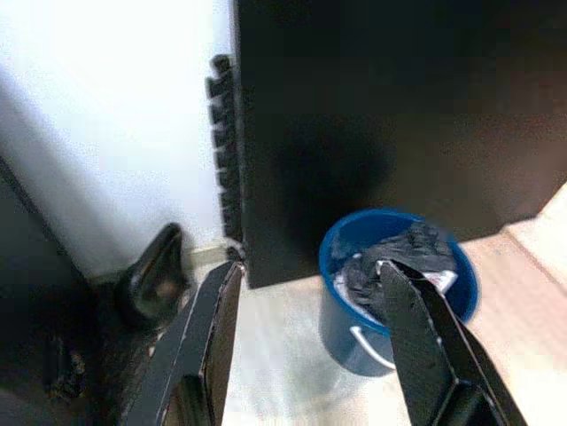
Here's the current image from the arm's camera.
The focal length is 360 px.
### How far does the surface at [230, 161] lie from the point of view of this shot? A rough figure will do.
It's about 74 cm away.

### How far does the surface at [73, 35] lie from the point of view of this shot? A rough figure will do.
It's about 52 cm away.

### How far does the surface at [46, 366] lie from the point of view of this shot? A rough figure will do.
It's about 54 cm away.

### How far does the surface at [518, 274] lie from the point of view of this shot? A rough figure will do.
It's about 104 cm away.

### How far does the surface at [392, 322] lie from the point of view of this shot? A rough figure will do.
It's about 10 cm away.

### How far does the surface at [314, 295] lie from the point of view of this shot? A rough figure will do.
It's about 96 cm away.

